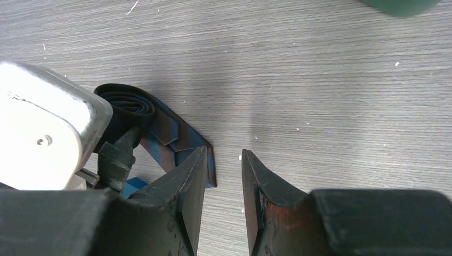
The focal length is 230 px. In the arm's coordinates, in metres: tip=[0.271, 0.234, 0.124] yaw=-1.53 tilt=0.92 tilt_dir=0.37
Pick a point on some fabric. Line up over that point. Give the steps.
Fabric: pixel (168, 138)
Spot straight below the gripper: (264, 141)
Gap right in the image ≈ -0.111 m
Gap up in the image ≈ 0.002 m
Image right, in the arm's axes = (cos(yaw), sin(yaw)) = (cos(-1.53), sin(-1.53)) = (0.041, -0.999)
Image up, in the arm's axes = (-sin(yaw), cos(yaw)) = (0.999, 0.041)
Move = gap right × image right + gap up × image up = -0.111 × (0.041, -0.999) + 0.002 × (0.999, 0.041) = (-0.003, 0.111) m
Goal = tip + move = (0.271, 0.234) + (-0.003, 0.111) = (0.268, 0.345) m
Length of the move = √((-0.003)² + 0.111²) = 0.111 m
Lined up already (within 0.02 m)? 0.111 ≥ 0.02, so no
